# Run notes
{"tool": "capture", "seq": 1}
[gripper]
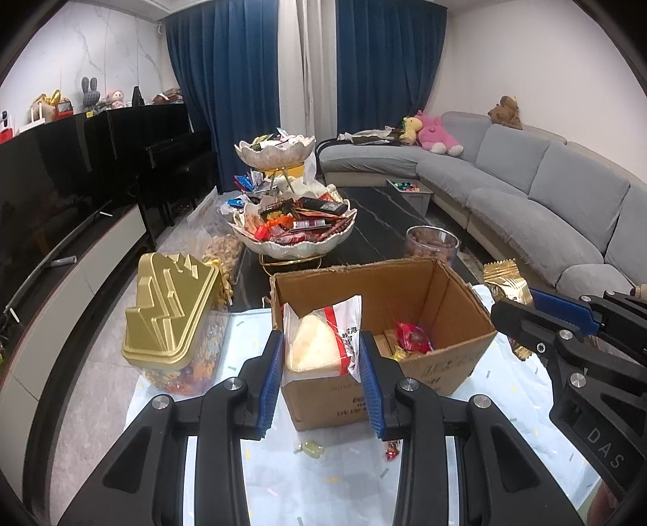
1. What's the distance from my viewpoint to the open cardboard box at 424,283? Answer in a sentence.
Measured from the camera, the open cardboard box at 424,283 is 34 centimetres away.
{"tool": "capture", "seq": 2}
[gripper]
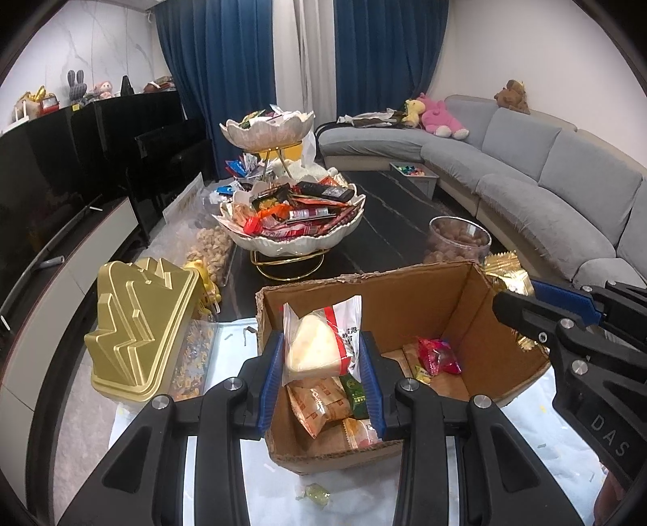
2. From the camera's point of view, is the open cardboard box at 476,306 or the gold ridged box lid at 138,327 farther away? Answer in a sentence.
Of the gold ridged box lid at 138,327 and the open cardboard box at 476,306, the one farther from the camera is the open cardboard box.
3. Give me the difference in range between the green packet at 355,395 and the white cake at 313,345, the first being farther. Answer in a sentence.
The green packet at 355,395 is farther from the camera than the white cake at 313,345 by 12 centimetres.
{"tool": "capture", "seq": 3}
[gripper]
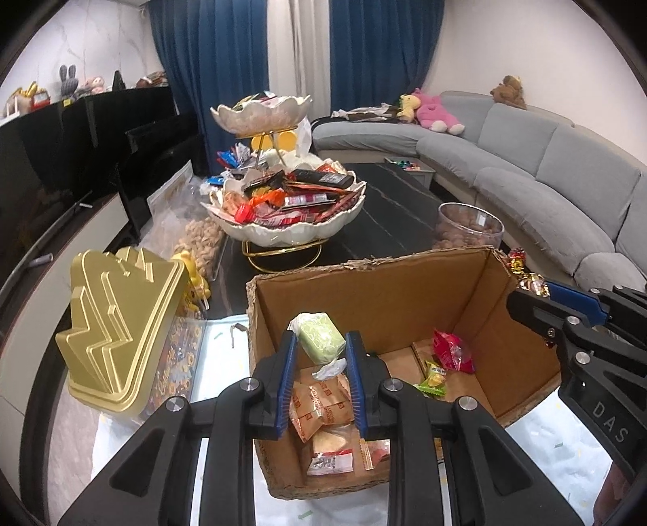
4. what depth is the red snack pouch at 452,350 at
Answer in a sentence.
Along the camera's viewing axis, the red snack pouch at 452,350 is 23 centimetres out.
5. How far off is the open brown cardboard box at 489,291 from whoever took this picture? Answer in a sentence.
Relative to the camera, the open brown cardboard box at 489,291 sits at a depth of 22 centimetres.
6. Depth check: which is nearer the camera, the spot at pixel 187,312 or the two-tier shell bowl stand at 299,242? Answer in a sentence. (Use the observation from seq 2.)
Of the spot at pixel 187,312 and the two-tier shell bowl stand at 299,242, the camera is closer to the spot at pixel 187,312.
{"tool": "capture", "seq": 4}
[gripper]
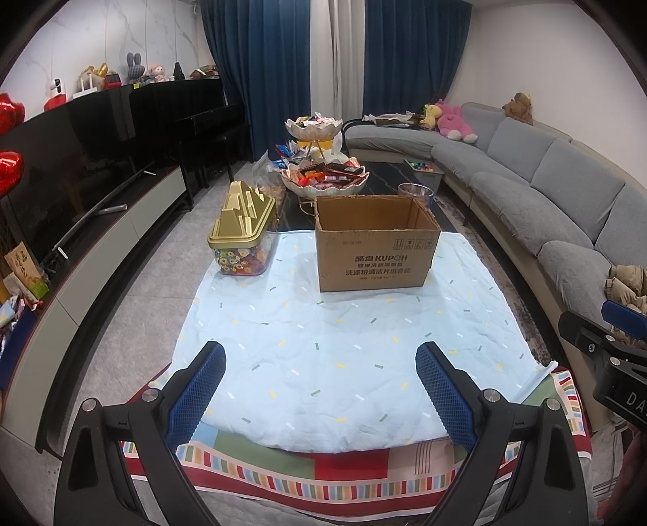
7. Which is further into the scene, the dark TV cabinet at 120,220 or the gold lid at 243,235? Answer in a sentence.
Comparing the gold lid at 243,235 and the dark TV cabinet at 120,220, the more distant object is the dark TV cabinet.
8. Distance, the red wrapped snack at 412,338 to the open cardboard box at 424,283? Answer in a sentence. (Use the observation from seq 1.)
The actual distance between the red wrapped snack at 412,338 and the open cardboard box at 424,283 is close to 8 centimetres.
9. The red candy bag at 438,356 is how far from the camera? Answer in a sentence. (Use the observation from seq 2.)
Relative to the camera, the red candy bag at 438,356 sits at a depth of 26 centimetres.
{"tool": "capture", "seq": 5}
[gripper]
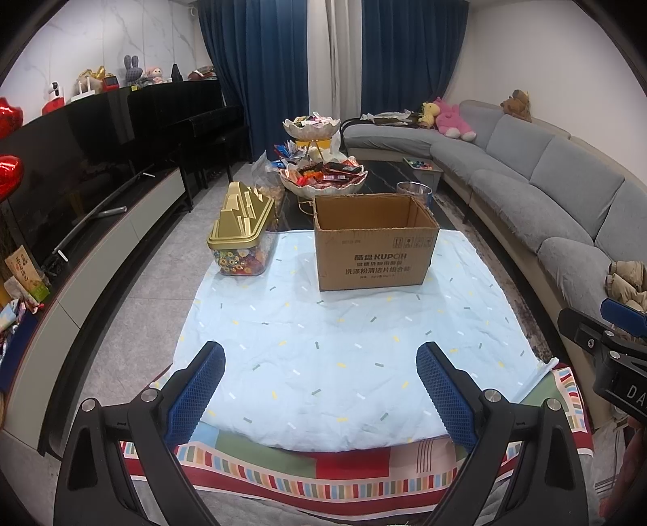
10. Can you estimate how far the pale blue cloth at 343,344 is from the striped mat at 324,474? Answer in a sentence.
Measured point to point, the striped mat at 324,474 and the pale blue cloth at 343,344 are 23 centimetres apart.
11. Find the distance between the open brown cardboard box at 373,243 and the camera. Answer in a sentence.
The open brown cardboard box at 373,243 sits 44 centimetres from the camera.
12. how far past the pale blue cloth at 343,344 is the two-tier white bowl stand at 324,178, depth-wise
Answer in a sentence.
Relative to the pale blue cloth at 343,344, the two-tier white bowl stand at 324,178 is further back by 28 centimetres.
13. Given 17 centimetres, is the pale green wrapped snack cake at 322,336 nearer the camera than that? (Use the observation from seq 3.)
yes
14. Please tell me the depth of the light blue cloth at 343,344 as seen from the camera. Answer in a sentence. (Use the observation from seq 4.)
The light blue cloth at 343,344 lies at roughly 42 centimetres from the camera.
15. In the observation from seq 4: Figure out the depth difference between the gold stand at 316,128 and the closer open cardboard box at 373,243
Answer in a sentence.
Measured from the camera, the gold stand at 316,128 sits behind the open cardboard box at 373,243 by 23 centimetres.
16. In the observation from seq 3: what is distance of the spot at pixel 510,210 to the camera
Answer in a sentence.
The distance between the lens and the spot at pixel 510,210 is 80 centimetres.
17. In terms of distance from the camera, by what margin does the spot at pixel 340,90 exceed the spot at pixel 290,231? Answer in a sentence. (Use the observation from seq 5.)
Seen from the camera, the spot at pixel 340,90 lies further off than the spot at pixel 290,231 by about 146 centimetres.
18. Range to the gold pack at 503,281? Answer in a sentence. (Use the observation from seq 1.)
The camera sees the gold pack at 503,281 at a depth of 11 centimetres.
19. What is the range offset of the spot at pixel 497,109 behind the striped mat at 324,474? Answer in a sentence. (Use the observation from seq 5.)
Seen from the camera, the spot at pixel 497,109 lies further off than the striped mat at 324,474 by about 121 centimetres.
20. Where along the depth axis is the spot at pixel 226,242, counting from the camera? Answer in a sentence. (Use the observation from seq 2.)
In camera coordinates, the spot at pixel 226,242 has a depth of 53 centimetres.
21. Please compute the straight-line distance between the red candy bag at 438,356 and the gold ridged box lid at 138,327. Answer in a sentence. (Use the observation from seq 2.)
The gold ridged box lid at 138,327 lies at a distance from the red candy bag at 438,356 of about 34 centimetres.
